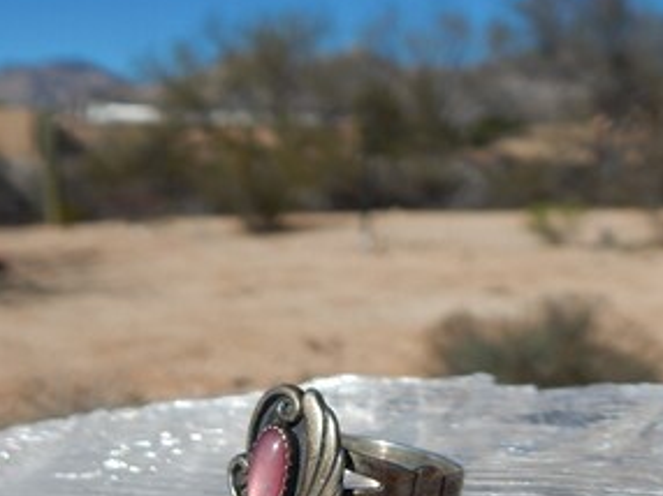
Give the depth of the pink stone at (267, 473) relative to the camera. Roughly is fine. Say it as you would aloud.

Five inches

